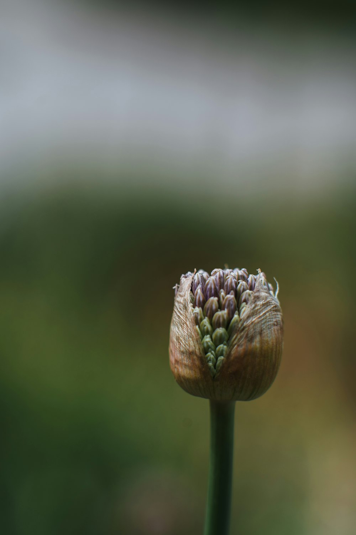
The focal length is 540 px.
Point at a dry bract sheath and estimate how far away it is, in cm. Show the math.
Position in the image: (225, 334)
Endpoints: (225, 269), (226, 400)
Apparent size = √((226 - 225)² + (400 - 269)²) = 131 px
True size ≈ 3.5 cm
Distance from the camera = focal length · true size / apparent size = 540 · 3.5 / 131 = 14.4 cm
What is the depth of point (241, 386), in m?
0.140
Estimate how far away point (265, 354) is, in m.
0.141
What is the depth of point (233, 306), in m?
0.146
